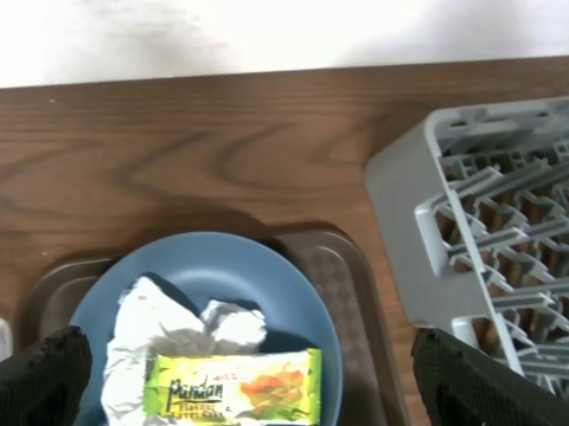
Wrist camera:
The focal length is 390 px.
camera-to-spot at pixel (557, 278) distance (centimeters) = 41.6
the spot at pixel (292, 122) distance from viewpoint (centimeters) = 40.9
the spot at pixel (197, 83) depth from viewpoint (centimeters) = 39.4
